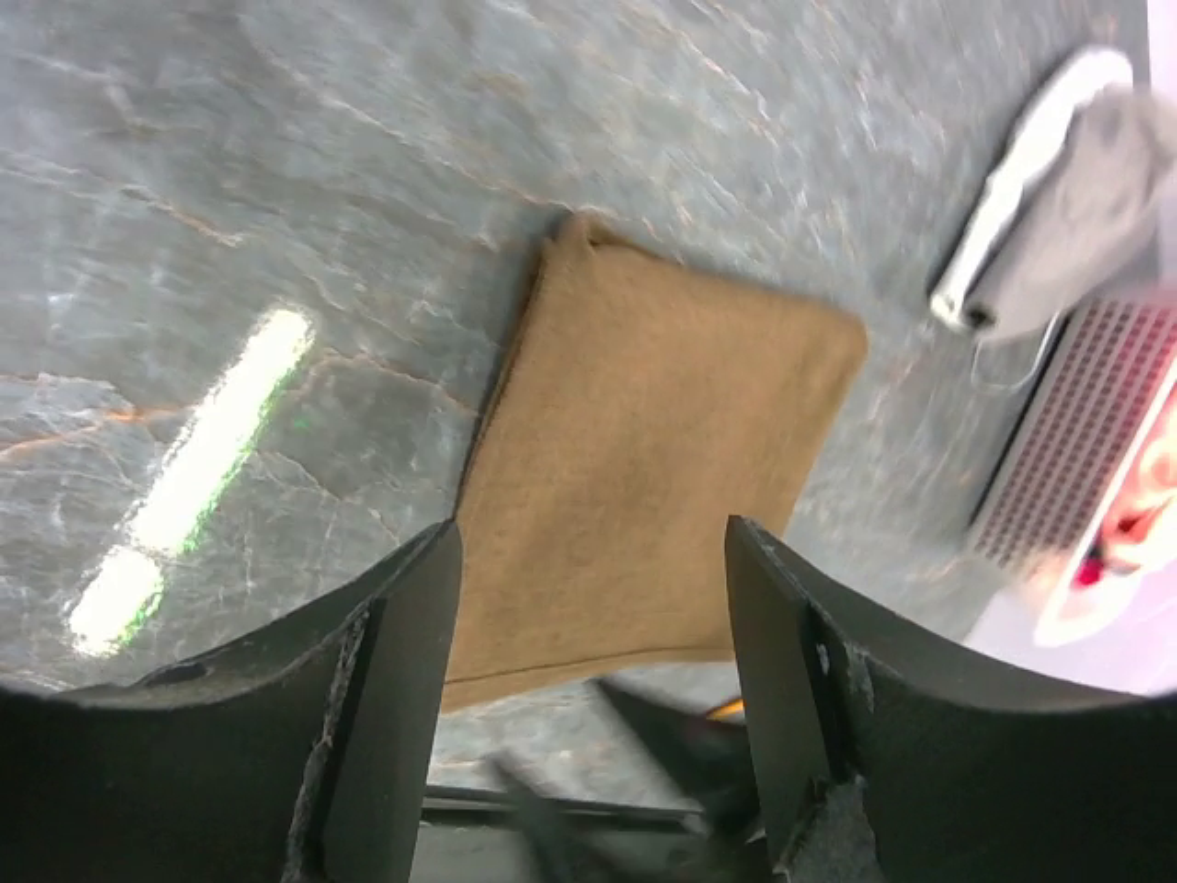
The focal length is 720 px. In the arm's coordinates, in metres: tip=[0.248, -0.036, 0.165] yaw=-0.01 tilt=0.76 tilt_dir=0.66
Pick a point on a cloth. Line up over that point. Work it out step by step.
Cloth: pixel (668, 400)
Going straight down, the gripper lands at: (336, 349)
Offset right in the image ≈ 0.160 m
Offset up in the image ≈ -0.056 m
Image right, in the arm's axes = (cos(yaw), sin(yaw)) = (cos(-0.01), sin(-0.01)) = (1.000, -0.010)
Image up, in the arm's axes = (-sin(yaw), cos(yaw)) = (0.010, 1.000)
Move = offset right * image right + offset up * image up = 0.160 * (1.000, -0.010) + (-0.056) * (0.010, 1.000) = (0.159, -0.058) m
Target = tip + move = (0.248, -0.036) + (0.159, -0.058) = (0.407, -0.094) m
Distance to move = sqrt(0.159^2 + (-0.058)^2) = 0.169 m
Lined up to begin with (within 0.02 m)? 0.169 >= 0.02, so no
